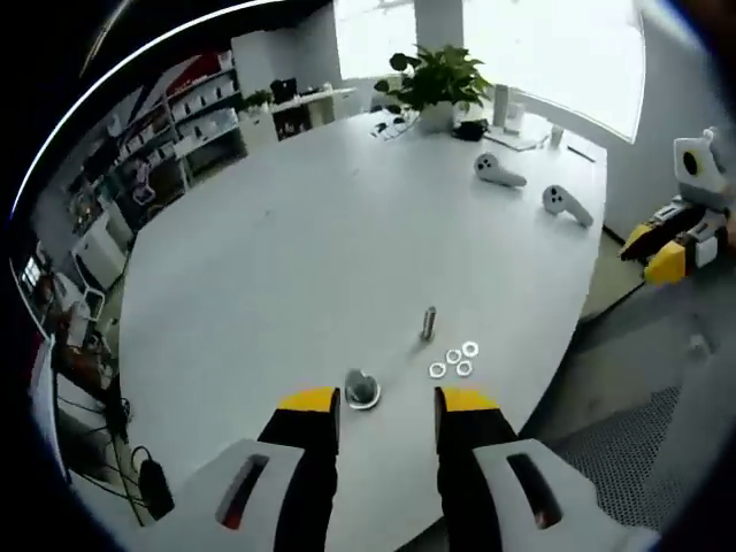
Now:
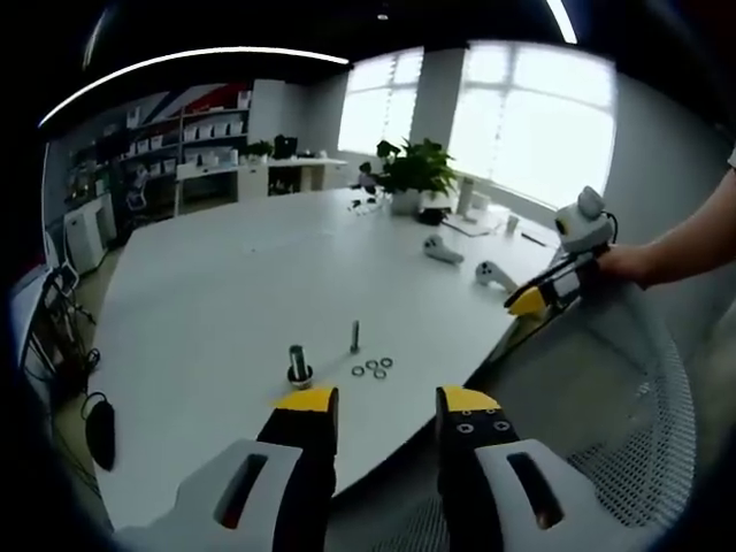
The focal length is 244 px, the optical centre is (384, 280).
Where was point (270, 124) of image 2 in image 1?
[262, 73]
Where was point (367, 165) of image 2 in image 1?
[383, 83]
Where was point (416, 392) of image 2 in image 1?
[510, 387]
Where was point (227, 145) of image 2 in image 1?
[221, 107]
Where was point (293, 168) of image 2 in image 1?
[299, 107]
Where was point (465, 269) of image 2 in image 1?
[529, 195]
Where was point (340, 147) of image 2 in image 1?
[344, 77]
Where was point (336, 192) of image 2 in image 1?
[353, 119]
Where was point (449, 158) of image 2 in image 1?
[478, 63]
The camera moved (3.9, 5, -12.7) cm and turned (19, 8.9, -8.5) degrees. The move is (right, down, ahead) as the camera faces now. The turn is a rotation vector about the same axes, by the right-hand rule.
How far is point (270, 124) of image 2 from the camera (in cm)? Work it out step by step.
Same point in image 1: (262, 73)
Lens distortion: too large to triangulate
Estimated depth ≈ 414.9 cm
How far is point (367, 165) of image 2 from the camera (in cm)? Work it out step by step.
Same point in image 1: (383, 83)
Lens distortion: too large to triangulate
Estimated depth ≈ 101.0 cm
